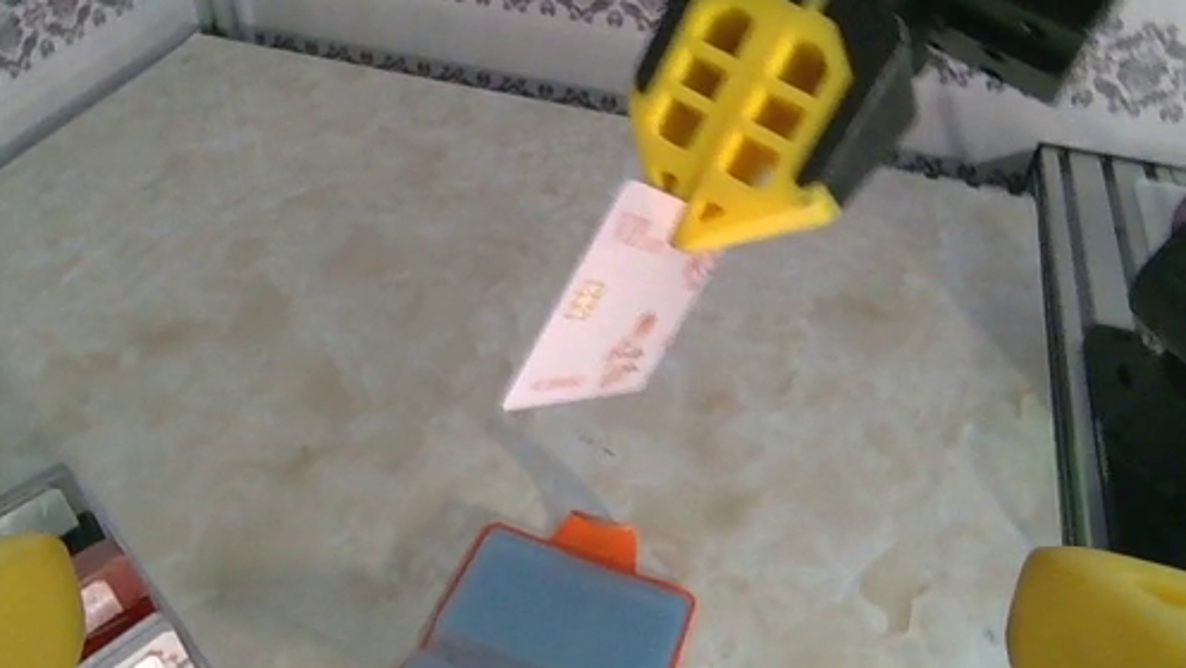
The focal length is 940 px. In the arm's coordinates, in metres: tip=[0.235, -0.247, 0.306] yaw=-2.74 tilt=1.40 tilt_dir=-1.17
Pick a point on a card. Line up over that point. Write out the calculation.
Card: pixel (624, 306)
Going straight down, the gripper lands: below the picture
Error right in the picture: about 0.019 m
Error up in the picture: about 0.113 m
Picture right, in the arm's axes = (cos(yaw), sin(yaw)) = (cos(-2.74), sin(-2.74)) = (-0.920, -0.391)
Picture up, in the arm's axes = (-sin(yaw), cos(yaw)) = (0.391, -0.920)
Move = error right * picture right + error up * picture up = 0.019 * (-0.920, -0.391) + 0.113 * (0.391, -0.920) = (0.027, -0.111) m
New position = tip + move = (0.235, -0.247) + (0.027, -0.111) = (0.262, -0.358) m
Distance to move = sqrt(0.027^2 + (-0.111)^2) = 0.114 m
Lined up before the move (within 0.02 m)? 0.114 >= 0.02, so no
